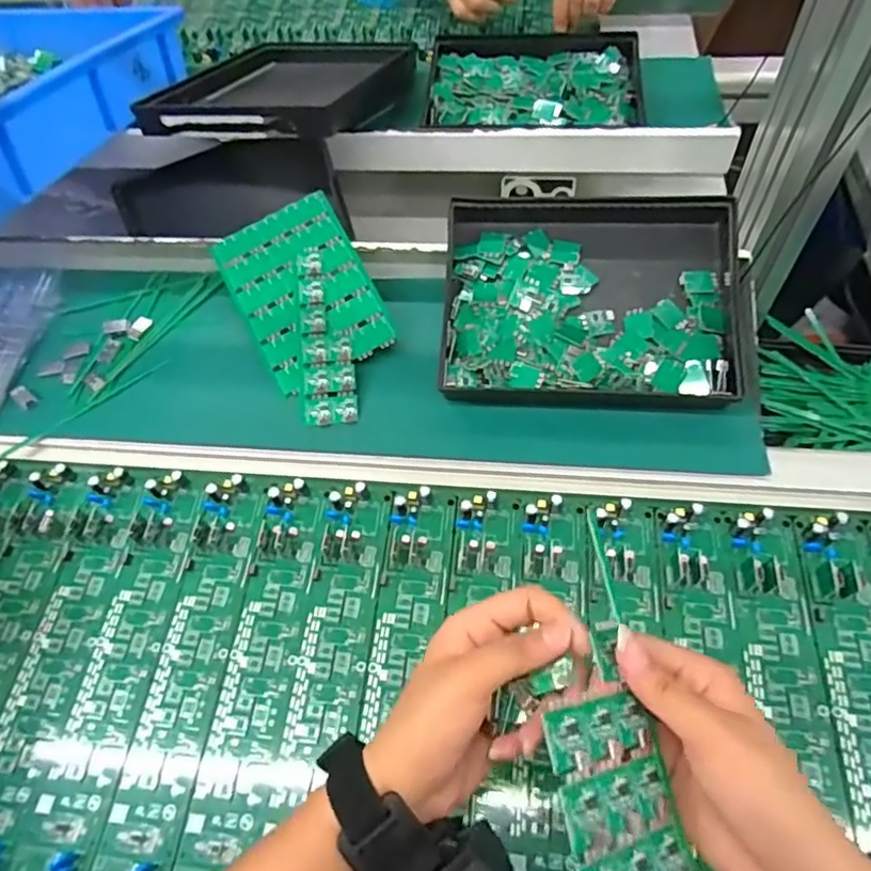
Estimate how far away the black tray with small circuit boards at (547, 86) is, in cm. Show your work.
Edges: (428, 82), (640, 82)
True size ~ 22.9 cm
Size in pixels = 640 - 428 = 212 px
Focal length ~ 650 px
Depth = focal length * true size / size in pixels = 650 * 22.9 / 212 = 70.2 cm
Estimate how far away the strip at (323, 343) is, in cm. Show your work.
Edges: (317, 248), (328, 426)
True size ~ 15.0 cm
Size in pixels = sqrt((328 - 317)**2 + (426 - 248)**2) = 178 px
Depth = focal length * true size / size in pixels = 650 * 15.0 / 178 = 54.8 cm
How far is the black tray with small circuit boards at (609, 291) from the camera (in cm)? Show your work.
Edges: (445, 303), (738, 303)
True size ~ 23.5 cm
Size in pixels = 738 - 445 = 293 px
Depth = focal length * true size / size in pixels = 650 * 23.5 / 293 = 52.1 cm
